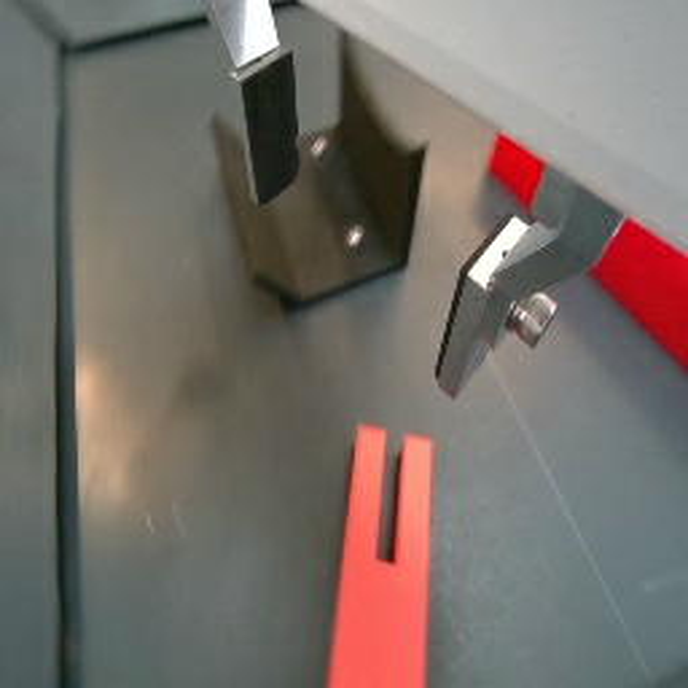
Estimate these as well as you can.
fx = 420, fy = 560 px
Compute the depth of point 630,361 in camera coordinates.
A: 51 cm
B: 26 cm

B

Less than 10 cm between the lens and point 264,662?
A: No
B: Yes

A

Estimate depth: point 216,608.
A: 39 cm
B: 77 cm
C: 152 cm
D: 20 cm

D

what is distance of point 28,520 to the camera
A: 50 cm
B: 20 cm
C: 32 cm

B

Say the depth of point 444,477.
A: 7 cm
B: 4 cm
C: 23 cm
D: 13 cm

C

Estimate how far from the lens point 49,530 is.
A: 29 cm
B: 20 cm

B

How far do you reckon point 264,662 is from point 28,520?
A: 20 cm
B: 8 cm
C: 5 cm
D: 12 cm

D

